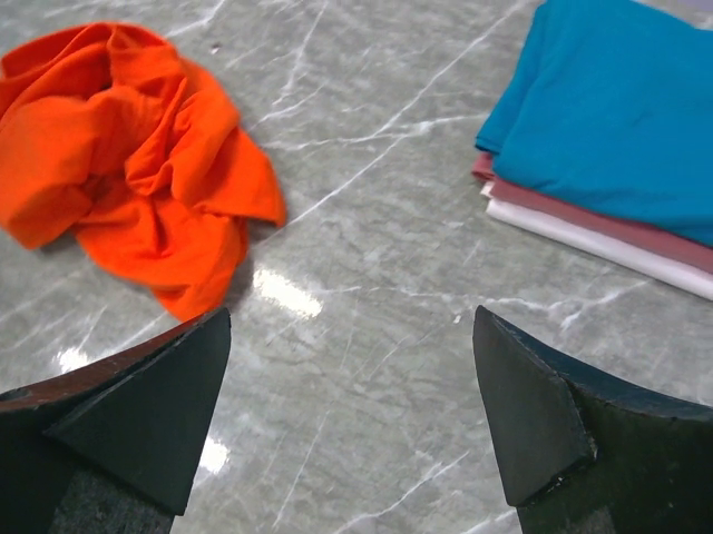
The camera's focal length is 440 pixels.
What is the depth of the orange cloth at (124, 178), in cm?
37.9
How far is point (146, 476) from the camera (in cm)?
9.4
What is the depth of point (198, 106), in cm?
36.9
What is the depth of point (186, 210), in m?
0.345
